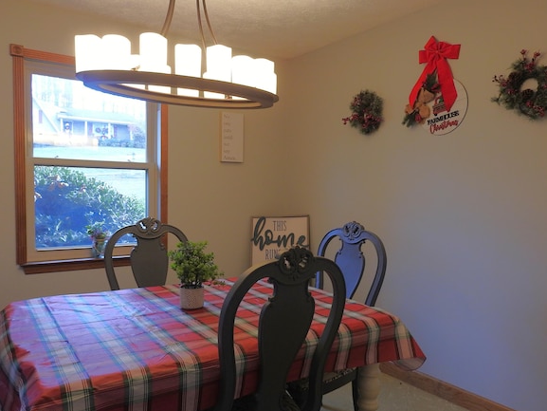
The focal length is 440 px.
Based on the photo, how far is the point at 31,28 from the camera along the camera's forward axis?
8.72ft

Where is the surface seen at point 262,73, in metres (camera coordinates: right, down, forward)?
(-0.05, -0.52, 1.76)

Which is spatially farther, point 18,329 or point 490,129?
point 490,129

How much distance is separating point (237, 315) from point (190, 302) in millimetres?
220

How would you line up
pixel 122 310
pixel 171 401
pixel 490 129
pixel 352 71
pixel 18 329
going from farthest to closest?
pixel 352 71, pixel 490 129, pixel 122 310, pixel 18 329, pixel 171 401

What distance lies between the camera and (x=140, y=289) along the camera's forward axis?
2121 mm

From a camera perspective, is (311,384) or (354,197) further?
(354,197)

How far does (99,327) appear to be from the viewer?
155 cm

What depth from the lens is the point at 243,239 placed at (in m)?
3.62

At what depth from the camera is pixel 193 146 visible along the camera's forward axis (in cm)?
331

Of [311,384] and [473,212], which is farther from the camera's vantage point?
[473,212]

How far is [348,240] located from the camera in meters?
2.27

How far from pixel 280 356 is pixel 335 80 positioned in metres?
2.50

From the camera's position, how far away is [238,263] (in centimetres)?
361

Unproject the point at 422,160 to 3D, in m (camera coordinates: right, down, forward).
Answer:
(0.92, -0.28, 2.74)

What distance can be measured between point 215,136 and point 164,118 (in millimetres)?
435

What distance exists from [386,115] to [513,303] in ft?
4.54

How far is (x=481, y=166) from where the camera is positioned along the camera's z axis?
8.01 ft

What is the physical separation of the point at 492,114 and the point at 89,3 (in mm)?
2402

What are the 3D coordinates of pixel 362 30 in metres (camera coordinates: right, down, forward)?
(0.62, -1.21, 3.07)

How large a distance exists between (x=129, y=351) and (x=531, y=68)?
2.20 meters

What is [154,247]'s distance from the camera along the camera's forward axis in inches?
93.8

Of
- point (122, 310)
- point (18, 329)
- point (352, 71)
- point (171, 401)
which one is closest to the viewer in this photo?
point (171, 401)
